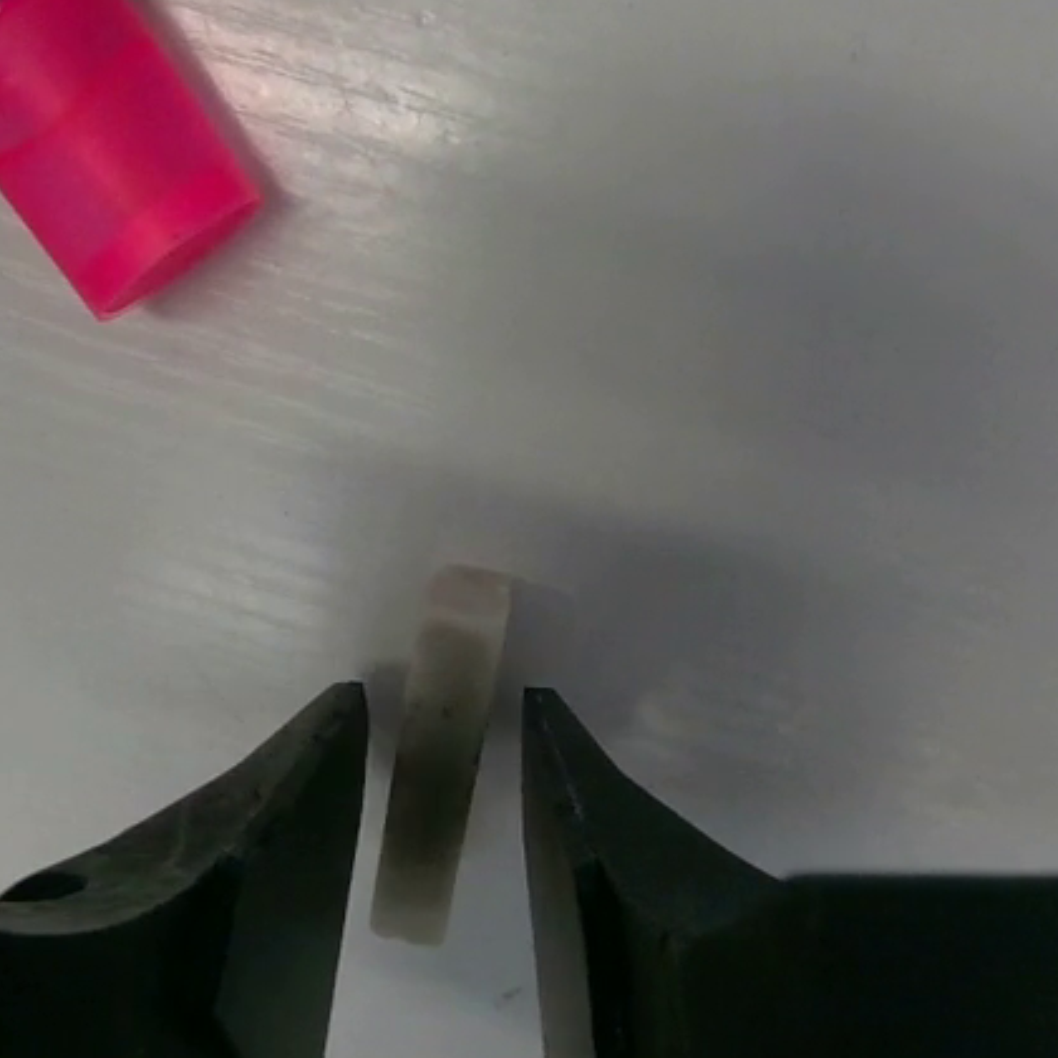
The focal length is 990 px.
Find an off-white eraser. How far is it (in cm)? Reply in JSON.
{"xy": [452, 673], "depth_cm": 13.3}
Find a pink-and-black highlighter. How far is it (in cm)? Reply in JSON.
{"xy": [56, 81], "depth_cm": 11.0}
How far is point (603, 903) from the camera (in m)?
0.072
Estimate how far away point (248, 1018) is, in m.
0.084
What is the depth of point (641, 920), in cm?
6.3
